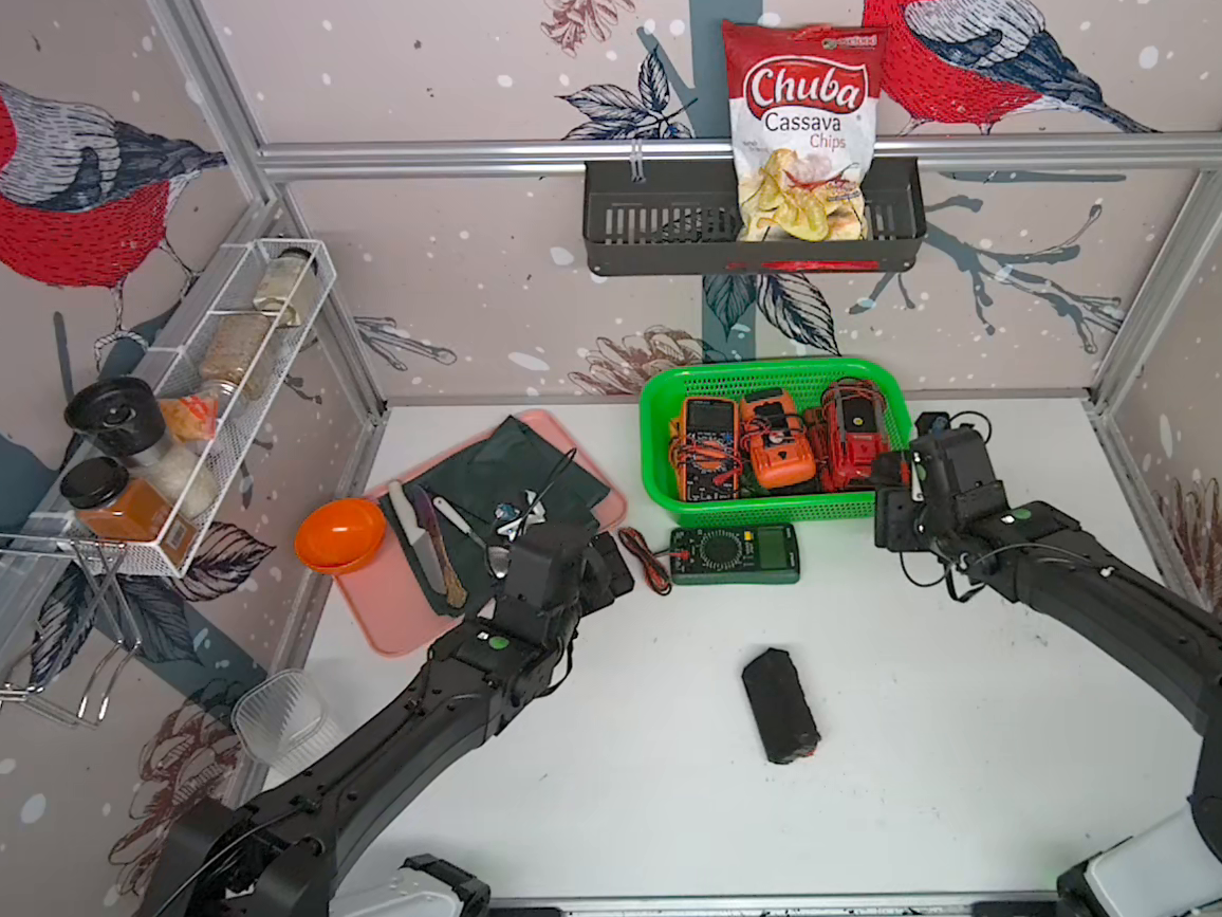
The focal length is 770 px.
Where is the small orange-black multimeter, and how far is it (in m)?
(705, 434), 1.059 m
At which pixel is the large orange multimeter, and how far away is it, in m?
(780, 451), 1.045 m
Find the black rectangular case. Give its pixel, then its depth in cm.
(788, 727), 87.0 cm
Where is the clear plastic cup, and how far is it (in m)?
(270, 717), 0.935 m
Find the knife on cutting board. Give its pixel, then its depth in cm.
(415, 510), 108.5 cm
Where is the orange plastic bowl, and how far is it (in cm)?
(341, 534), 103.1 cm
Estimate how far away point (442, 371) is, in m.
1.24
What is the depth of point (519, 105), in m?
0.93
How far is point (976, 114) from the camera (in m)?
0.95
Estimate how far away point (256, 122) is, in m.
0.92
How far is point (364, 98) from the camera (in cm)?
91.4
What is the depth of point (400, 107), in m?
0.92
